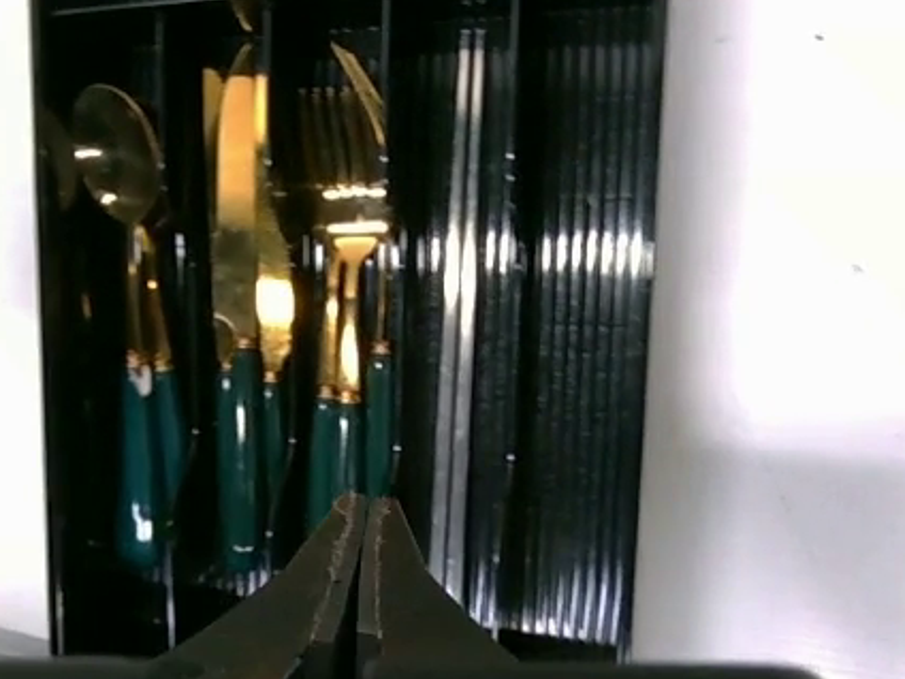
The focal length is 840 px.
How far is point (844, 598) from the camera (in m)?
0.284
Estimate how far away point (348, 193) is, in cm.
30.0
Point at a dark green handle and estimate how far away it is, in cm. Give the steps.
Position in the image: (237, 385)
Opposite edges: (239, 351), (239, 571)
Span in pixels = 571 - 351 = 220 px
Actual span ≈ 8.6 cm
Depth = focal length · actual span / span in pixels = 840 · 8.6 / 220 = 32.8 cm
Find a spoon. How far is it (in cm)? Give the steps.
Position in the image: (118, 159)
Opposite edges: (109, 86), (162, 551)
Span in pixels = √((162 - 109)² + (551 - 86)²) = 468 px
Actual span ≈ 17.7 cm
Depth = focal length · actual span / span in pixels = 840 · 17.7 / 468 = 31.8 cm
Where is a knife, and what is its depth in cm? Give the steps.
Position in the image: (237, 139)
Opposite edges: (234, 573), (237, 54)
Span in pixels = √((237 - 234)² + (573 - 54)²) = 519 px
Actual span ≈ 19.6 cm
Depth = focal length · actual span / span in pixels = 840 · 19.6 / 519 = 31.7 cm
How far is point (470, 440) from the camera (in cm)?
31.1
